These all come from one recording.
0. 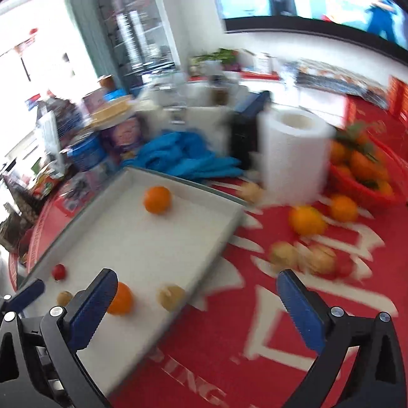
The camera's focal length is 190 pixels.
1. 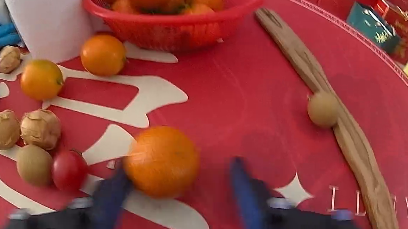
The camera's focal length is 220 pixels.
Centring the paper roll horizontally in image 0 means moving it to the left.
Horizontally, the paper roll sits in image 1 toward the left.
